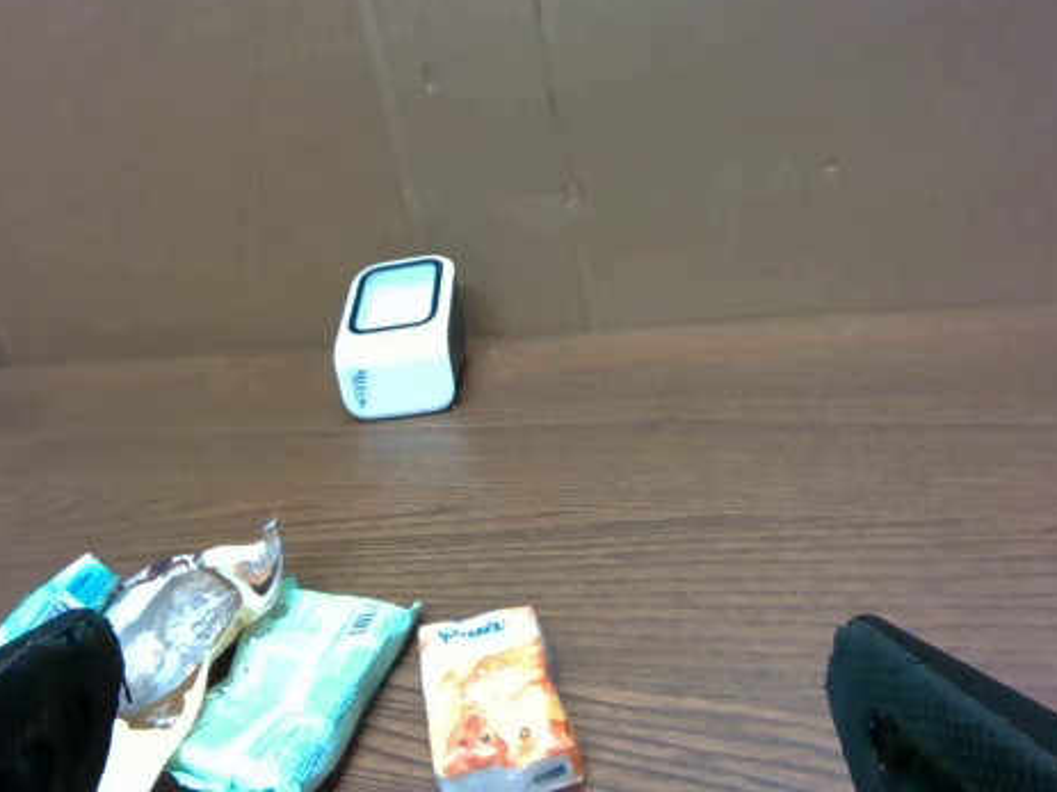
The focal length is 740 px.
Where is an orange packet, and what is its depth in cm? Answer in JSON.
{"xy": [503, 745], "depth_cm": 26.1}
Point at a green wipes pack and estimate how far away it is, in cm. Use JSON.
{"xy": [270, 736], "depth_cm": 28.4}
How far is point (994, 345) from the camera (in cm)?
48.1
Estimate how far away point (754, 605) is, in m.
0.328
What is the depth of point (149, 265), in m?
0.784
